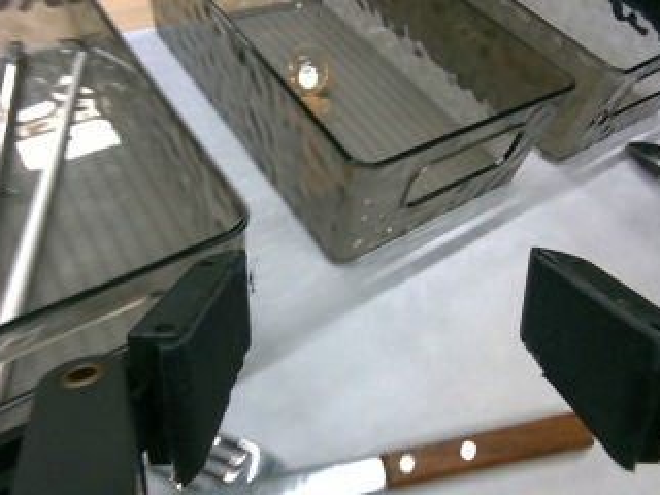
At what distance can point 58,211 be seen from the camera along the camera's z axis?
24.0 cm

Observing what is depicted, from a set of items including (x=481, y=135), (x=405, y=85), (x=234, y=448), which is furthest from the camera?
(x=405, y=85)

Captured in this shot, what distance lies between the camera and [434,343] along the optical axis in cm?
22.2

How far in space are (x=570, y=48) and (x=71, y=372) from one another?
0.31 meters

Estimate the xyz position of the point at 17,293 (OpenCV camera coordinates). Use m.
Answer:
(-0.142, 0.021, 0.209)

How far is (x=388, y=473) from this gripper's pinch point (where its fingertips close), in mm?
107

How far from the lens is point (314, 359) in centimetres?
21.1

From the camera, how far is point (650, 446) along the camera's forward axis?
0.226 ft

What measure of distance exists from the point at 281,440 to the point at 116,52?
0.667 feet

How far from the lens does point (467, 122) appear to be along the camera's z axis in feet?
1.03

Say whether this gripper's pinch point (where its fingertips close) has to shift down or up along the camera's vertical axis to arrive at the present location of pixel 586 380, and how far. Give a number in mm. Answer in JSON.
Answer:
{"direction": "down", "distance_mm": 18}

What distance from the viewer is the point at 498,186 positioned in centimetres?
28.8

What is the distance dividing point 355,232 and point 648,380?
16.1 cm

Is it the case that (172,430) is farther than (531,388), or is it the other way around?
(531,388)

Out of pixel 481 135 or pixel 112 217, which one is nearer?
pixel 481 135

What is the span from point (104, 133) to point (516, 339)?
0.27 metres

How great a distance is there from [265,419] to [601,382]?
5.81 inches

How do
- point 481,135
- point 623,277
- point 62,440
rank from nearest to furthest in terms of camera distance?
point 62,440 → point 481,135 → point 623,277

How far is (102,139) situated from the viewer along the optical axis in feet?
0.89

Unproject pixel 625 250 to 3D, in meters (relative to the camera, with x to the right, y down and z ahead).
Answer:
(0.189, 0.002, 0.274)

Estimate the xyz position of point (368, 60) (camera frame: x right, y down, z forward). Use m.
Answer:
(0.031, -0.151, 0.358)

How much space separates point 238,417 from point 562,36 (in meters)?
0.28

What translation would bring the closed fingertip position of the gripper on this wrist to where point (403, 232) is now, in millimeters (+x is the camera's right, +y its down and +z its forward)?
(26, -15, 140)

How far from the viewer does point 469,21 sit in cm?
28.1

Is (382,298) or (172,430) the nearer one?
(172,430)

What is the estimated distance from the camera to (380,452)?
0.19m

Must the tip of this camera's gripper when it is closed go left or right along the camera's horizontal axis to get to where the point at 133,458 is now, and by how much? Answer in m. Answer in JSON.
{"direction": "left", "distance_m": 0.038}
